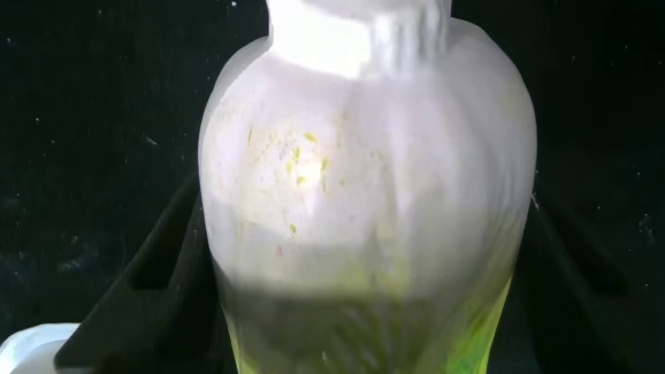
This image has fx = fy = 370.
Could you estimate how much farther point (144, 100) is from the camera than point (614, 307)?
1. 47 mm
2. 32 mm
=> 1
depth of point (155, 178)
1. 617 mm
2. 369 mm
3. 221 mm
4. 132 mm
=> 4
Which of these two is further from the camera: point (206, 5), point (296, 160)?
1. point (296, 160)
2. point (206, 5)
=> 2
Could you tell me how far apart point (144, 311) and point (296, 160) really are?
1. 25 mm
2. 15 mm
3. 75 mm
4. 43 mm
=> 4
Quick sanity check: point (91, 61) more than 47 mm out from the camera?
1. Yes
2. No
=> 1
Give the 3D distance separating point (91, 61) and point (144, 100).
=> 18 mm
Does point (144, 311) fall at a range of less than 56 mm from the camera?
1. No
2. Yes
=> 1
